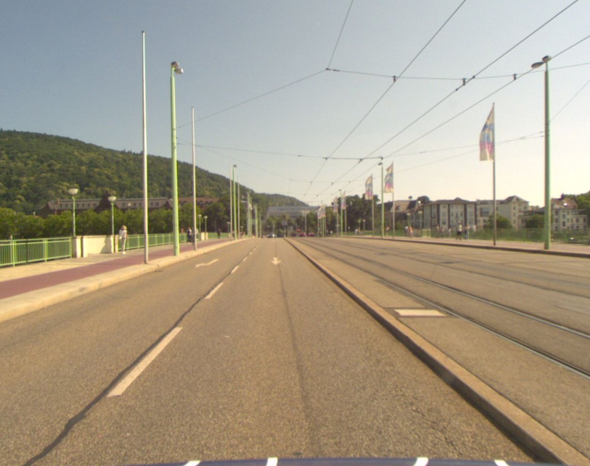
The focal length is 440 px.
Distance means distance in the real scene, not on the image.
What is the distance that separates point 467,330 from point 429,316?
3.55ft

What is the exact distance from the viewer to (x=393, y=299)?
949 cm

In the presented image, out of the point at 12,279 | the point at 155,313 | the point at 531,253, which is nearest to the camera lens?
the point at 155,313

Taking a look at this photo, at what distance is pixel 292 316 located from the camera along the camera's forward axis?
27.2 feet

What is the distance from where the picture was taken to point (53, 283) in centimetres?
1275

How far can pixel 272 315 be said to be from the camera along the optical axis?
8455mm

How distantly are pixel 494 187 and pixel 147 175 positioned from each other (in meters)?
23.8

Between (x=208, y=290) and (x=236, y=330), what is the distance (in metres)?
5.13

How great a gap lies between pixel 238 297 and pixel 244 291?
108 centimetres

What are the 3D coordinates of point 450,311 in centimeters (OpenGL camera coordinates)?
(280, -144, -821)

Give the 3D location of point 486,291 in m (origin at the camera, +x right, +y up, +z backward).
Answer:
(4.41, -1.36, -10.59)

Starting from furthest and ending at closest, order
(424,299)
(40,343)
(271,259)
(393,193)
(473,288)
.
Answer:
(393,193)
(271,259)
(473,288)
(424,299)
(40,343)

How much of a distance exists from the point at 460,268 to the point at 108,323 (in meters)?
12.3

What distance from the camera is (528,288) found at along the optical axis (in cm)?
1091

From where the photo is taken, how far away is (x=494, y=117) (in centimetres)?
3154

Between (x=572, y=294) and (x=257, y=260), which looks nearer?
(x=572, y=294)

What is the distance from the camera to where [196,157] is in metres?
30.7

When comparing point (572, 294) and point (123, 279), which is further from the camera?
point (123, 279)

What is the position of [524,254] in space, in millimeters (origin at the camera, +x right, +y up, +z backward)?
(12556, -1212, -25197)

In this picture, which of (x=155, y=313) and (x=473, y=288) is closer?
(x=155, y=313)

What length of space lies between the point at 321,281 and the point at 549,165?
18.7 m

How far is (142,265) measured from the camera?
61.7 feet

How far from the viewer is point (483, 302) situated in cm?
904
